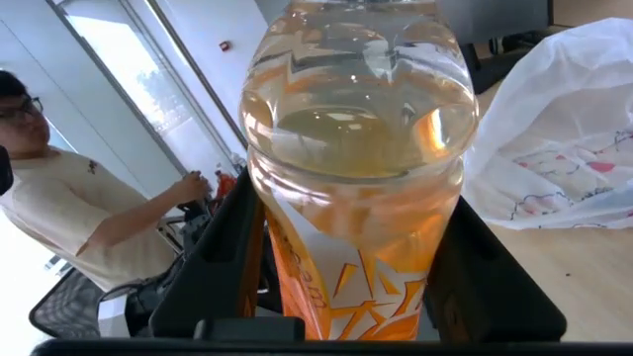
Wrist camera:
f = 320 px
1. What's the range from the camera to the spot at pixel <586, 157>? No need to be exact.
44 centimetres
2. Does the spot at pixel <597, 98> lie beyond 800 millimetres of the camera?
no
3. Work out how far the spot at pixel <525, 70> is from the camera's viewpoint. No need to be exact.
52 centimetres
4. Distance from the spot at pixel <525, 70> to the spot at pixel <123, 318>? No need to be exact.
78 centimetres
